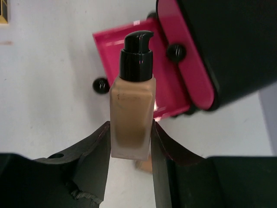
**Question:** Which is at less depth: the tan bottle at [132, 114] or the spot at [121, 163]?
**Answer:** the tan bottle at [132, 114]

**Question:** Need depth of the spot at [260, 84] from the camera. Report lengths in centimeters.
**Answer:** approx. 23.3 cm

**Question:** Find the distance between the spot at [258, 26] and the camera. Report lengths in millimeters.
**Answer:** approx. 246 mm

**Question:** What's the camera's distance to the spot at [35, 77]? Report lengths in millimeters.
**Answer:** approx. 331 mm

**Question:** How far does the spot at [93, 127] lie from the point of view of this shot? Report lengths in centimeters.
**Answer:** approx. 34.5 cm

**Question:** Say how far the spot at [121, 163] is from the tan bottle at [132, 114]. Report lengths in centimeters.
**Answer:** approx. 25.3 cm

